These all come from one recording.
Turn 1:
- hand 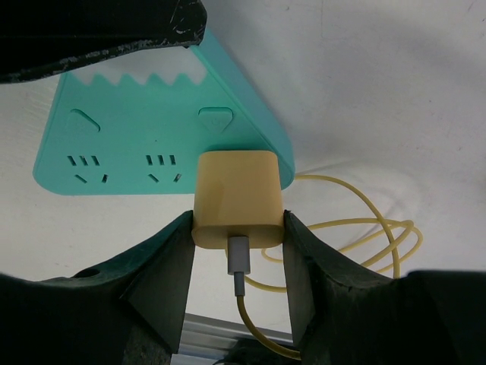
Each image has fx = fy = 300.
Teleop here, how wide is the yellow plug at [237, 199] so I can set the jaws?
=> 4.1 centimetres
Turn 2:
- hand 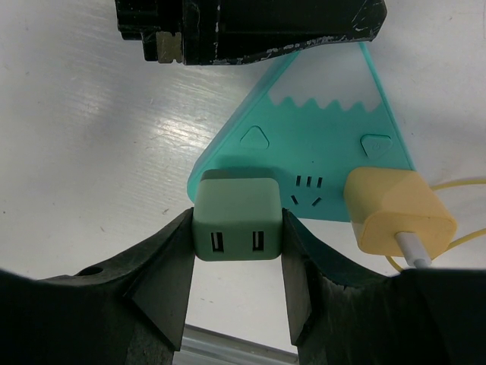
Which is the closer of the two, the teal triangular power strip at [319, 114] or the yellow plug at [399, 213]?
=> The yellow plug
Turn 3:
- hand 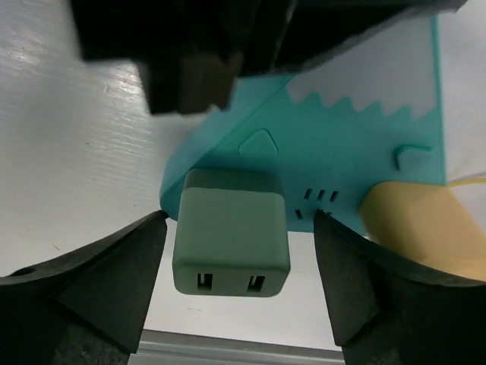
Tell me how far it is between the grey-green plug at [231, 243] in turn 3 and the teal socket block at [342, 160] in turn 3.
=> 5.7 centimetres
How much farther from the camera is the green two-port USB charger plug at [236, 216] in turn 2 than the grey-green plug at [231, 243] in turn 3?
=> 2.6 centimetres
